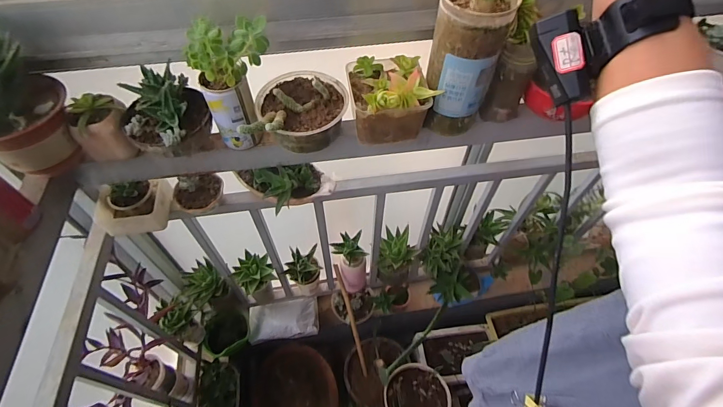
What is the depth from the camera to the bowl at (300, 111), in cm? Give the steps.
Edges: (255, 97), (341, 129)
Real span parallel to the image plane ≈ 14.5 cm
Apparent span = √((341 − 255)² + (129 − 97)²) = 92 px
Focal length ≈ 360 px
Depth = focal length × real span / apparent span = 360 × 14.5 / 92 = 56.7 cm
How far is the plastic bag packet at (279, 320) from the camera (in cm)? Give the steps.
Edges: (249, 325), (318, 314)
Real span parallel to the image plane ≈ 22.6 cm
Apparent span = √((318 − 249)² + (325 − 314)²) = 70 px
Depth = focal length × real span / apparent span = 360 × 22.6 / 70 = 116.2 cm
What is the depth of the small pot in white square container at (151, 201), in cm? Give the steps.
Edges: (94, 211), (171, 202)
Real span parallel to the image plane ≈ 14.3 cm
Apparent span = √((171 − 94)² + (211 − 202)²) = 78 px
Depth = focal length × real span / apparent span = 360 × 14.3 / 78 = 66.0 cm
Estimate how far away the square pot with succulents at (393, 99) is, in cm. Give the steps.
Edges: (350, 91), (442, 91)
Real span parallel to the image plane ≈ 14.5 cm
Apparent span = 442 − 350 = 92 px
Depth = focal length × real span / apparent span = 360 × 14.5 / 92 = 56.7 cm
